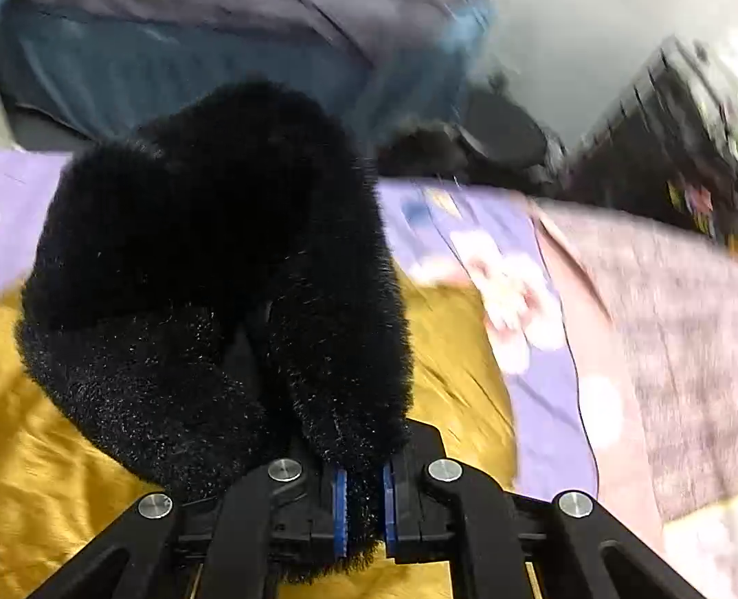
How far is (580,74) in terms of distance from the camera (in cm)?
110.6

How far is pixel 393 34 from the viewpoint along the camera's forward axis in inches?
25.54

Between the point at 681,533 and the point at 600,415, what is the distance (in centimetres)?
19.9

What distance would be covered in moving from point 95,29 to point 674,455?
144.8cm

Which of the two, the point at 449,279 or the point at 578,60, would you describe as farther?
the point at 578,60

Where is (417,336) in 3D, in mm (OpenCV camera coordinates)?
(41, 32, 359)

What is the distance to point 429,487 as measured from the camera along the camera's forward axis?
0.248 ft

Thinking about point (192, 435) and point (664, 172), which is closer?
point (192, 435)

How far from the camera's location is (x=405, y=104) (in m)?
0.826

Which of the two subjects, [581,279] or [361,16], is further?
[361,16]

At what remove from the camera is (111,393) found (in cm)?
9.0

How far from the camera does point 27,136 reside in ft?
3.542

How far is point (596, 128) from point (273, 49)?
1107mm

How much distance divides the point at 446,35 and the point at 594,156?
0.663 metres

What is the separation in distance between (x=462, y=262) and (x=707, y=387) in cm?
39.4

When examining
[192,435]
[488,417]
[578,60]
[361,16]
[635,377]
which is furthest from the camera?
[578,60]

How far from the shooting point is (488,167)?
3.273 feet

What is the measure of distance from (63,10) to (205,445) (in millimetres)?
1326

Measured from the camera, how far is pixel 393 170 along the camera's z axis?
0.992 m

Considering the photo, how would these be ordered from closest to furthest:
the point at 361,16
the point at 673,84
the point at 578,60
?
the point at 361,16, the point at 673,84, the point at 578,60

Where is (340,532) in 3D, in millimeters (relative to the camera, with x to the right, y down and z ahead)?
(-5, 42, 67)

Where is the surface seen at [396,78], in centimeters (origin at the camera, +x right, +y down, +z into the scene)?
(5.5, -42.7, 73.8)

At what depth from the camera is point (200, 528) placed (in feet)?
0.216
